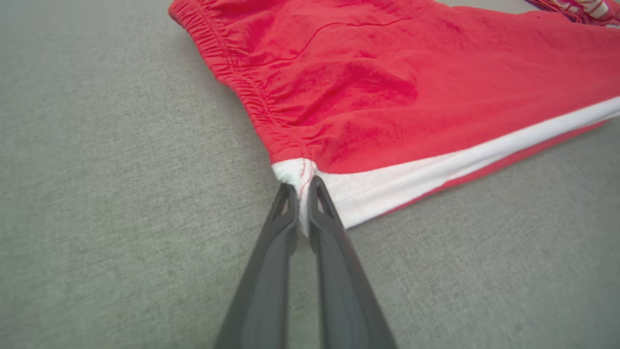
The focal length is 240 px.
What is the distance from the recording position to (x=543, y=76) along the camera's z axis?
0.639 ft

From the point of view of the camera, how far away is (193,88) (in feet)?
0.543

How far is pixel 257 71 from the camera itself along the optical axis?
16.0cm

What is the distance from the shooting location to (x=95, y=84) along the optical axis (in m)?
0.166

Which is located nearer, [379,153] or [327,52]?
[379,153]

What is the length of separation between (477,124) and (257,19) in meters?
0.179

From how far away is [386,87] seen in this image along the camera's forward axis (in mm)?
167

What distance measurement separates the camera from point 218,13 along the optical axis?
17.0 cm

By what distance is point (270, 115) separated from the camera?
0.462 ft

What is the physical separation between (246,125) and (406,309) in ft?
0.446

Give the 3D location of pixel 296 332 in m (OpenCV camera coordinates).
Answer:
(-0.006, 0.075, 0.106)

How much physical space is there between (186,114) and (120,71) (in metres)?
0.075

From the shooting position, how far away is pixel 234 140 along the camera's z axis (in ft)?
0.479

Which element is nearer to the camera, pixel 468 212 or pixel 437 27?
pixel 468 212

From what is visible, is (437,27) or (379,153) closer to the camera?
(379,153)

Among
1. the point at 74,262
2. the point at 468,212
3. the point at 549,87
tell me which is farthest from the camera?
the point at 549,87

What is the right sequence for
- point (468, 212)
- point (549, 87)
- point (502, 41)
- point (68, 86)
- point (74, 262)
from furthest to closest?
1. point (502, 41)
2. point (549, 87)
3. point (68, 86)
4. point (468, 212)
5. point (74, 262)

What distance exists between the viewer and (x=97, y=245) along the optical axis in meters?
0.112

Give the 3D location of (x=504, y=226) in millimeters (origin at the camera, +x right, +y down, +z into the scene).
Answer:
(117, 35, 138)

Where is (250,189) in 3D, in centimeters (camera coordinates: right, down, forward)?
(-3.3, 1.2, 13.2)

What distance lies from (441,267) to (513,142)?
0.335ft

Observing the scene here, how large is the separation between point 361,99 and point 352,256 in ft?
0.393

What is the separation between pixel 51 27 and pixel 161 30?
0.415 ft
